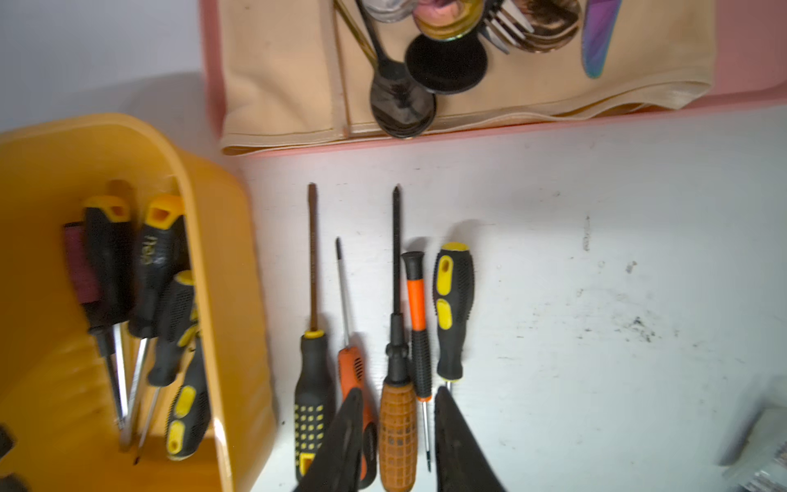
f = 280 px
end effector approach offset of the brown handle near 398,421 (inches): 2
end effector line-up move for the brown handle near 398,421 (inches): 0 right, 3 down
